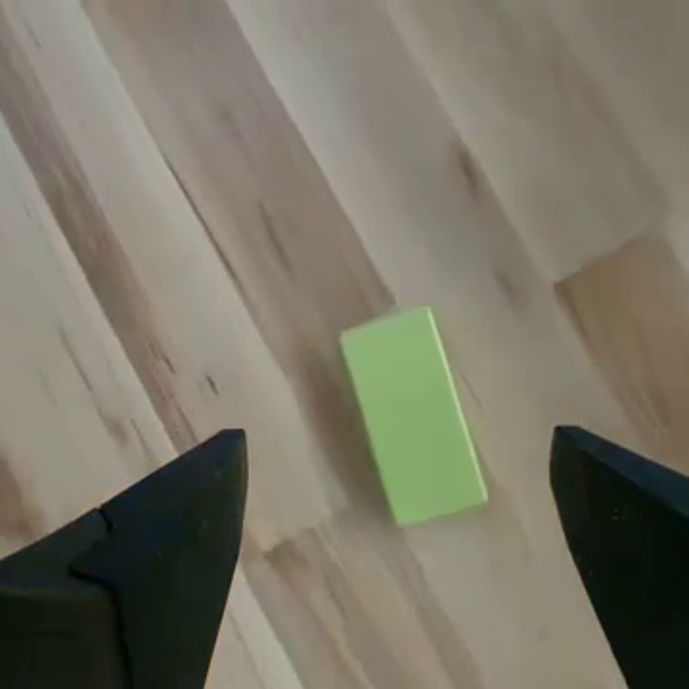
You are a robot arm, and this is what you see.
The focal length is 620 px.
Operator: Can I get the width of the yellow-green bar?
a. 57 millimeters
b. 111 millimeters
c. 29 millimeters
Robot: c
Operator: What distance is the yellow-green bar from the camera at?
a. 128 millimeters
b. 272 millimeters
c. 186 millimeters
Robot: c
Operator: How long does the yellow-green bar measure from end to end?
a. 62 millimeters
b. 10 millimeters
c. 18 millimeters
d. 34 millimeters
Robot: a
